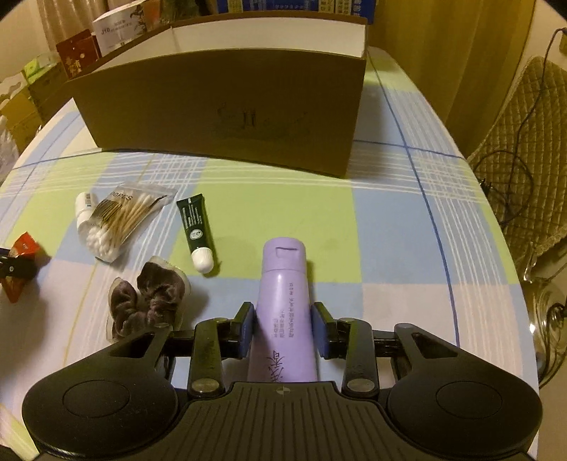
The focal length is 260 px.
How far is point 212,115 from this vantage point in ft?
0.700

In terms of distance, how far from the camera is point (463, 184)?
0.241m

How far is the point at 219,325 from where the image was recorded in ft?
0.311

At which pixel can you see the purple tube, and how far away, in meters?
(283, 312), 0.124 meters

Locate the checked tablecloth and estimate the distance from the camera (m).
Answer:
[389,227], 0.209 m

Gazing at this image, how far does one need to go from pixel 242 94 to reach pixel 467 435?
0.234 m

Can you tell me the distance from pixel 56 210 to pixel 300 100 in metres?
0.300

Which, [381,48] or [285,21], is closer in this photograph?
[285,21]

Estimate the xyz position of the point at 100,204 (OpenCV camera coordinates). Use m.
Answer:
(-0.160, -0.036, 0.191)

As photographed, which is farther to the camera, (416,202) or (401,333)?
(416,202)

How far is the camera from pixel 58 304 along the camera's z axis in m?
0.169

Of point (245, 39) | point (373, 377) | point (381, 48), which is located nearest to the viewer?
point (373, 377)

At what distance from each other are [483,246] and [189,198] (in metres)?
0.276

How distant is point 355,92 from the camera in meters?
0.163

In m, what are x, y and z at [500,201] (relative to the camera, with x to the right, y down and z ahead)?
(0.620, -0.126, 0.560)

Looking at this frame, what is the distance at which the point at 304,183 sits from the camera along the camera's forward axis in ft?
0.777

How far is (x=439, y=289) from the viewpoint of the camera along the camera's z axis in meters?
0.175

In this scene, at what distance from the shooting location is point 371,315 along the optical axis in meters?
0.167

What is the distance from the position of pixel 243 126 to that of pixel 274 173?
0.177ft
